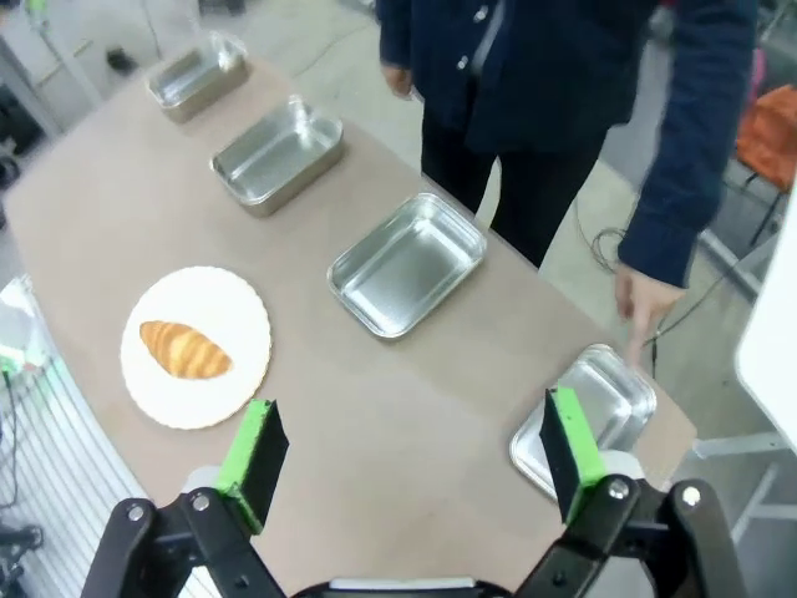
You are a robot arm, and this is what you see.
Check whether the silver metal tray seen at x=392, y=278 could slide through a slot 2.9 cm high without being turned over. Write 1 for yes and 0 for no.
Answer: 0
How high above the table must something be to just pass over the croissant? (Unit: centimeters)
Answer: 4.7 cm
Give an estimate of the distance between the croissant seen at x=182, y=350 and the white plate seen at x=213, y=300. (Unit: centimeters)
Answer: 8.9 cm
